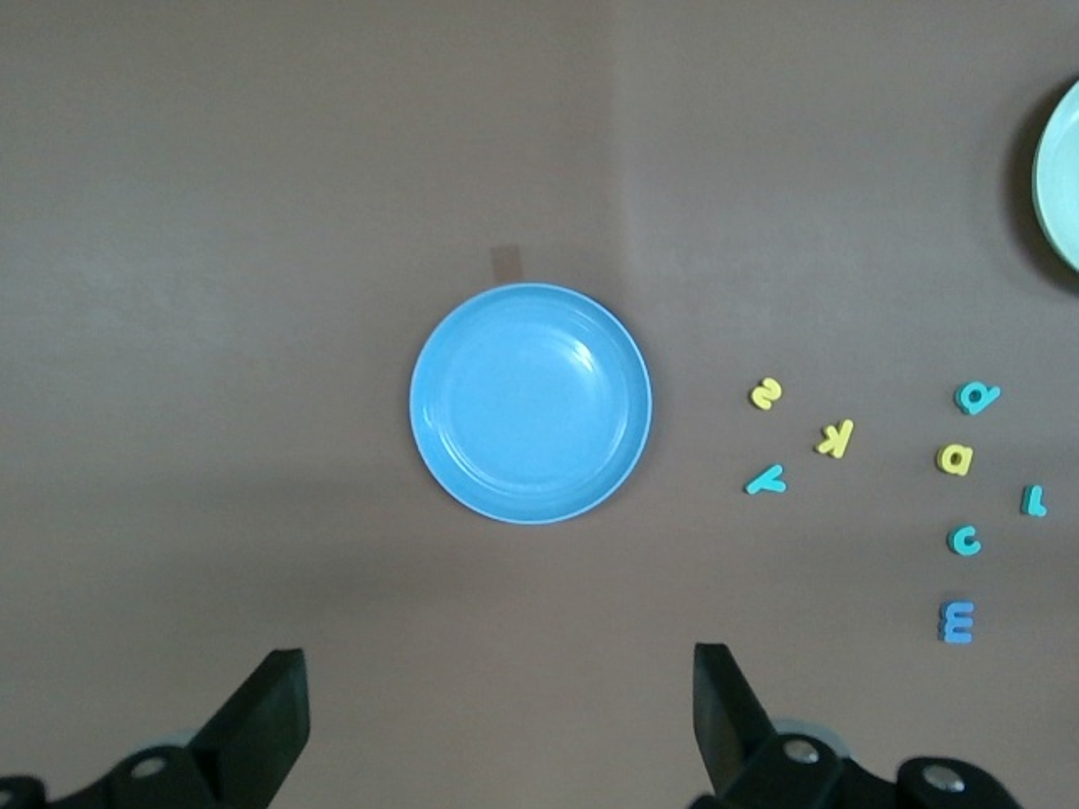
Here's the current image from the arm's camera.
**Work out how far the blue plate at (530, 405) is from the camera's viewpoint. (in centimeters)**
55.2 centimeters or so.

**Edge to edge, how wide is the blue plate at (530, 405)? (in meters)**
About 0.197 meters.

